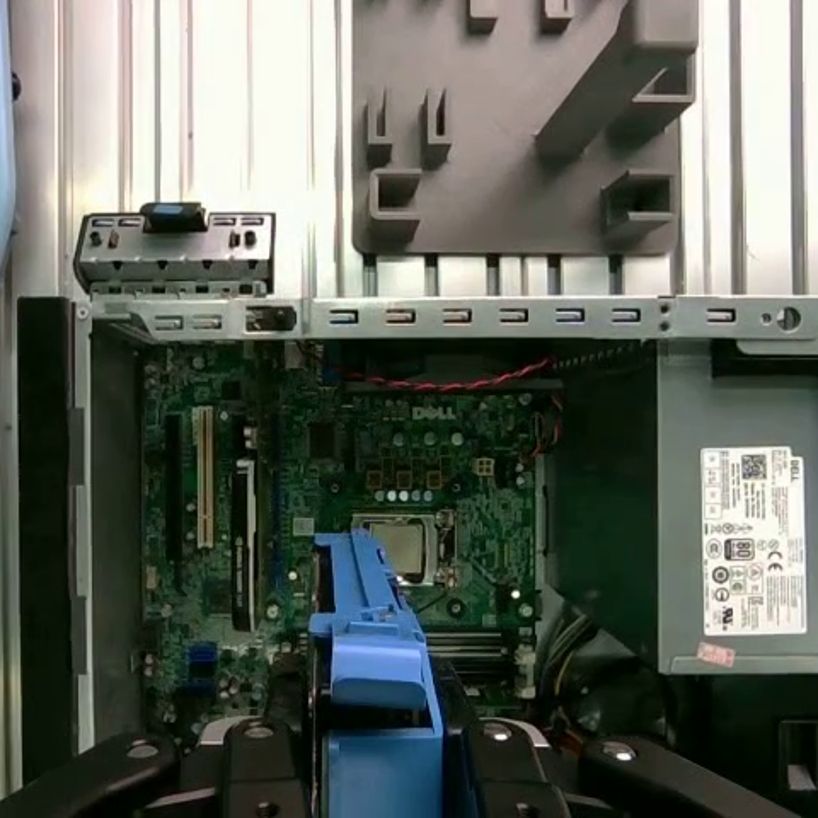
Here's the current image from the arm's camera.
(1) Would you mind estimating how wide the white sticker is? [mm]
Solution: Best guess: 42 millimeters.
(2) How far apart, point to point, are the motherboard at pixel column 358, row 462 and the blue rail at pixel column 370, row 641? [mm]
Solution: About 288 millimeters apart.
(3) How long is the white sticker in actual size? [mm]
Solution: around 77 millimeters
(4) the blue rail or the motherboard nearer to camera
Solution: The blue rail, it seems.
